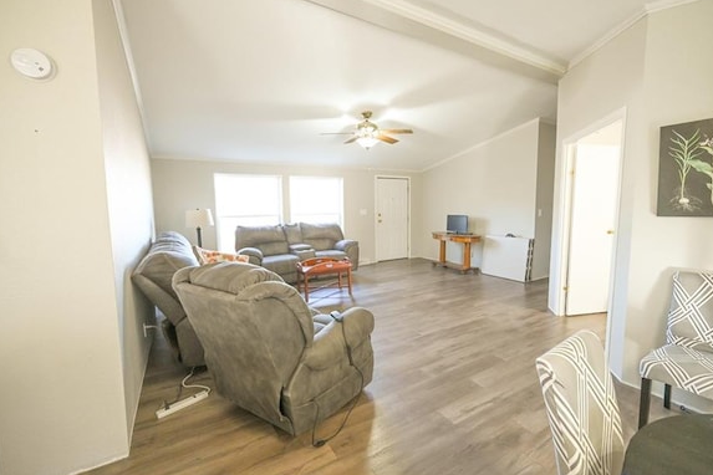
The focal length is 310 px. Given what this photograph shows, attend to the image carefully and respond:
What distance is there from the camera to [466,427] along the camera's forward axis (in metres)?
1.79

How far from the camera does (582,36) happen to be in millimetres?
2524

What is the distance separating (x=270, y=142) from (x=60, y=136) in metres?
3.54

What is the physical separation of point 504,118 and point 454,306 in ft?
9.74

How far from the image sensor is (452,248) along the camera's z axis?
20.7ft

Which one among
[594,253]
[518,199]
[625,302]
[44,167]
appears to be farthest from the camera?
[518,199]

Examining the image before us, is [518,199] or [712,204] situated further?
[518,199]

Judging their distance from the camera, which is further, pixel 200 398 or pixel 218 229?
pixel 218 229

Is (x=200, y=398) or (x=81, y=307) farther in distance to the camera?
(x=200, y=398)

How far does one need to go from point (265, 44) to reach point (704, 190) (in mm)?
3333

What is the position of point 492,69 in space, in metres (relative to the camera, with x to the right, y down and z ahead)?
(1.45, -1.79, 3.15)

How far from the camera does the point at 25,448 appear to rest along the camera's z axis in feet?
4.94

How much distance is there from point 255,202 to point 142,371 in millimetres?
3916

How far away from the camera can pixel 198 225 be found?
188 inches

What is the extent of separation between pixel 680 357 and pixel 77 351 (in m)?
3.11

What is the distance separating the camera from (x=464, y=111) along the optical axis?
423cm

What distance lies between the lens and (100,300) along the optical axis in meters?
1.55

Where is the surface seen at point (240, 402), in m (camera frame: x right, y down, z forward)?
(-0.68, 0.99, 1.89)

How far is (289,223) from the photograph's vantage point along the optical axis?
19.6ft

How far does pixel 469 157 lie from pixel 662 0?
3957mm

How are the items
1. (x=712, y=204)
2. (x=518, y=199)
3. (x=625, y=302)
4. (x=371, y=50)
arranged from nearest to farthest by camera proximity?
(x=712, y=204), (x=625, y=302), (x=371, y=50), (x=518, y=199)

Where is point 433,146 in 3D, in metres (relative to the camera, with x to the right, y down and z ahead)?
(1.46, -1.71, 5.63)

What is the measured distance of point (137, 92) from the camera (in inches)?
127
